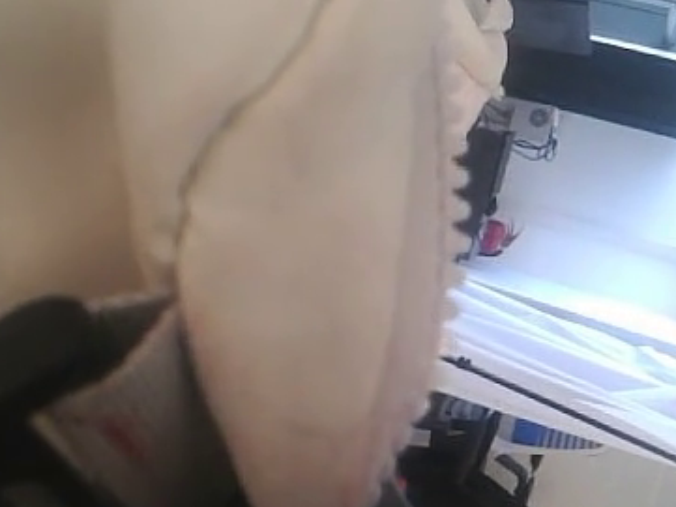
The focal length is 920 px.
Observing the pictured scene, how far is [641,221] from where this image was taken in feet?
11.773

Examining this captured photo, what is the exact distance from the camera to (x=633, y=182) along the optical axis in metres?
3.591

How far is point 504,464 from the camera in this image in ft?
10.487

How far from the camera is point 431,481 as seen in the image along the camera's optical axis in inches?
117.83

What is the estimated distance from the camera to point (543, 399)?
2.635 metres

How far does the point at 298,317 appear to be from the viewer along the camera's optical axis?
9.4 centimetres

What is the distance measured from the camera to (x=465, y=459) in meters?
2.978

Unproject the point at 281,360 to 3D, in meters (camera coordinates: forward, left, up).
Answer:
(0.094, 0.006, -0.011)

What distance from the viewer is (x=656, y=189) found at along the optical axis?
11.713ft

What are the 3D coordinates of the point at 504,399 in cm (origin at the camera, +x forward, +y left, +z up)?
(266.7, -47.9, -42.1)

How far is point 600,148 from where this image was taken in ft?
11.892

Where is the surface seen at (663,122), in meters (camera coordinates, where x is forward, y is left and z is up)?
(3.468, -1.197, 0.482)
